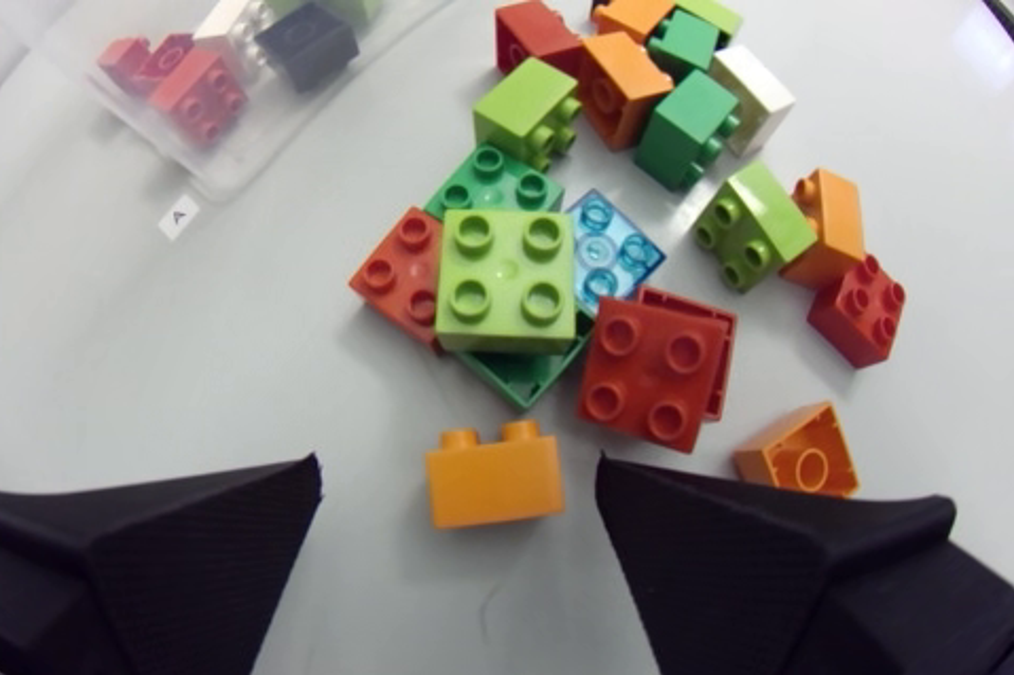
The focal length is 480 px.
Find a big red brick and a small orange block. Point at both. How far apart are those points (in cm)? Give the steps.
Big red brick: pixel (659, 365), depth ≈ 10.4 cm
Small orange block: pixel (494, 475), depth ≈ 11.0 cm
Difference in the image plane ≈ 4.6 cm
Depth difference = 11.0 - 10.4 = 0.6 cm
Straight-line distance = √(difference in the image plane² + depth difference²) = √(4.6² + 0.6²) = 4.6 cm
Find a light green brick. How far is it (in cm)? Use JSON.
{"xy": [507, 276], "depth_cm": 10.8}
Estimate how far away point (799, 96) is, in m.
0.162
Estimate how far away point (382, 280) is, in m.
0.135
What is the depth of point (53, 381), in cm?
16.2
